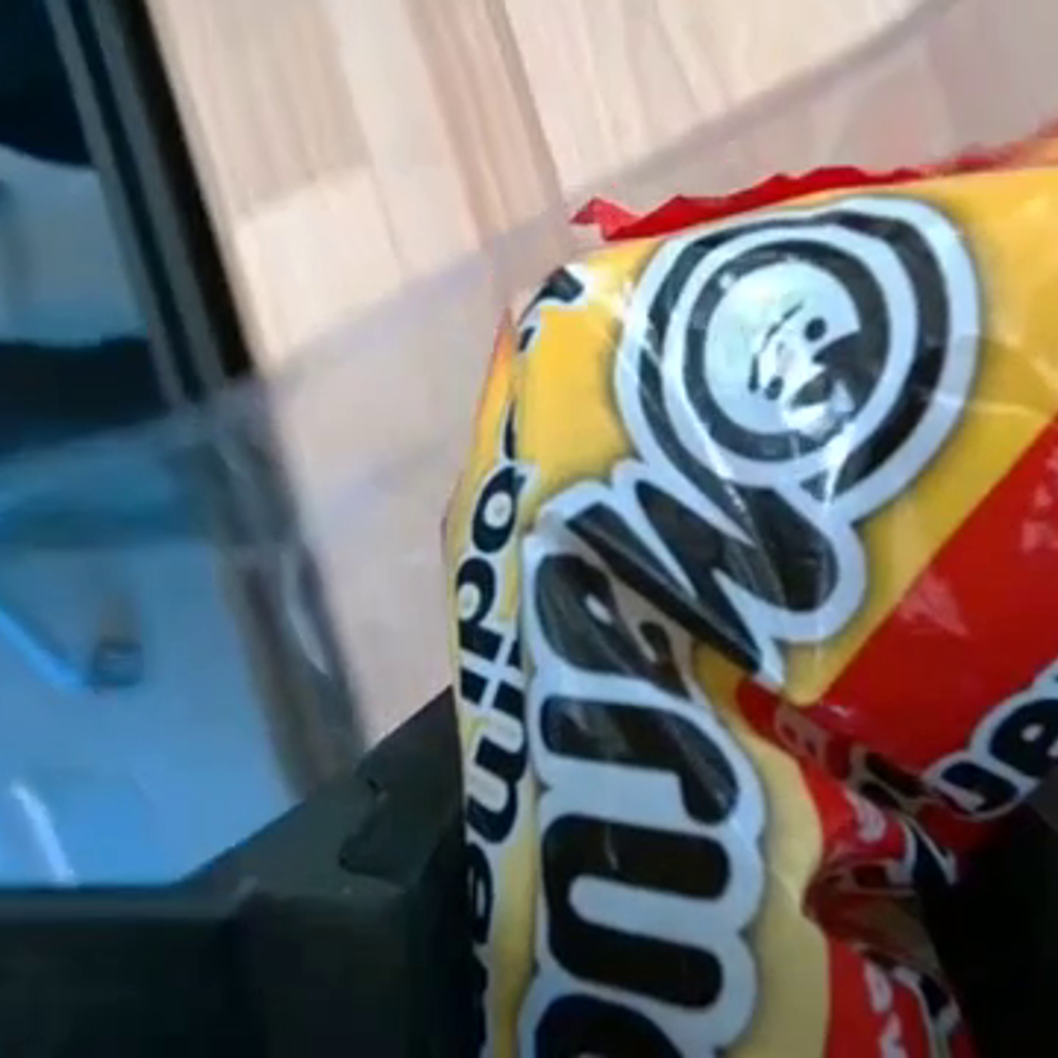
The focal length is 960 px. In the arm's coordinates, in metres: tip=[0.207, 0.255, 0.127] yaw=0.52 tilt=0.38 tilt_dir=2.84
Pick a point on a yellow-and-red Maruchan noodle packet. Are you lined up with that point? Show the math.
Yellow-and-red Maruchan noodle packet: at (903, 421)
Where the gripper would land: (678, 693)
Offset right in the picture ≈ 0.022 m
Offset up in the picture ≈ 0.030 m
Picture right, in the arm's axes = (cos(yaw), sin(yaw)) = (cos(0.52), sin(0.52)) = (0.868, 0.497)
Picture up, in the arm's axes = (-sin(yaw), cos(yaw)) = (-0.497, 0.868)
Move = offset right · picture right + offset up · picture up = 0.022 · (0.868, 0.497) + 0.030 · (-0.497, 0.868) = (0.004, 0.037) m
Goal = tip + move = (0.207, 0.255) + (0.004, 0.037) = (0.211, 0.292) m
Distance to move = √(0.004² + 0.037²) = 0.037 m
Lined up (within 0.02 m)? 0.037 ≥ 0.02, so no
